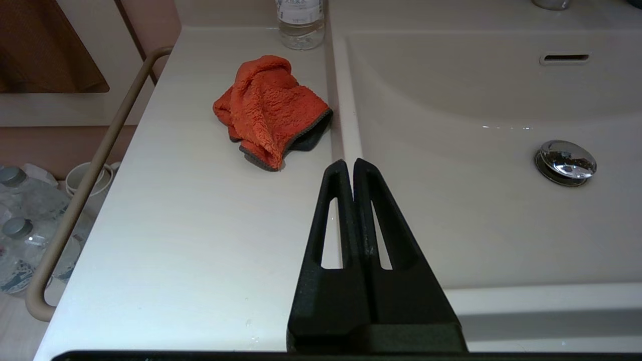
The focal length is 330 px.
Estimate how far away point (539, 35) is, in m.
0.409
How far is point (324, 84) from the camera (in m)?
0.436
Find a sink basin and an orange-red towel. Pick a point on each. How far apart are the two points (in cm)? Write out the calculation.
Sink basin: pixel (476, 226), depth ≈ 35.6 cm
Orange-red towel: pixel (268, 108), depth ≈ 32.4 cm
Offset in the image plane ≈ 25.2 cm
Depth offset = 35.6 - 32.4 = 3.2 cm
Total distance = √(offset in the image plane² + depth offset²) = √(25.2² + 3.2²) = 25.4 cm
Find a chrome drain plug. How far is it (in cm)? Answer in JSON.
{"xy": [566, 161], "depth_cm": 41.6}
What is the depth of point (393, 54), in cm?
42.3
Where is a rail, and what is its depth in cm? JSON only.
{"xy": [80, 200], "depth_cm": 35.5}
